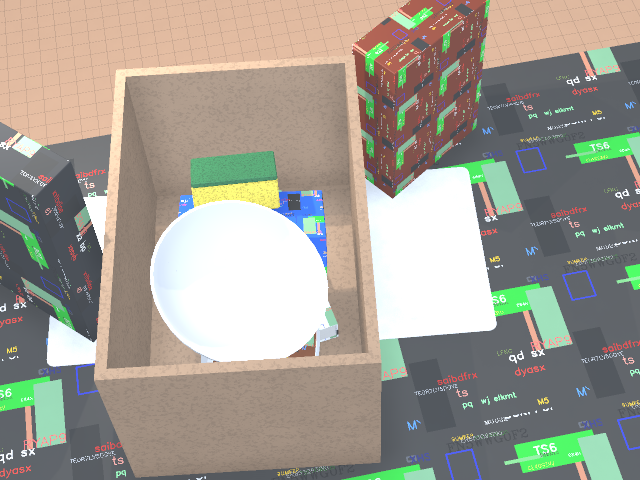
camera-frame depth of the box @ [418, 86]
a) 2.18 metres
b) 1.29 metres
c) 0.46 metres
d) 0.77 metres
b
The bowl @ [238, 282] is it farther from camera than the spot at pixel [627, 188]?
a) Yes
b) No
b
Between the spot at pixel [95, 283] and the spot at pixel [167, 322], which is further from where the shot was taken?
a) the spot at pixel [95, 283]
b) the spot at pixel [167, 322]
a
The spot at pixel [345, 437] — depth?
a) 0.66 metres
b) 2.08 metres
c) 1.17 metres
c
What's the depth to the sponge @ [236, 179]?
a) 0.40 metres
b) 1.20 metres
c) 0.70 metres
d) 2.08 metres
b
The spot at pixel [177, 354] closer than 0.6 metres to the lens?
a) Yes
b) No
b
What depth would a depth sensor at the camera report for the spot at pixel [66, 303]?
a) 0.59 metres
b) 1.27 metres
b
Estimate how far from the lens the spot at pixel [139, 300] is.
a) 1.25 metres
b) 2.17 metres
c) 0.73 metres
a
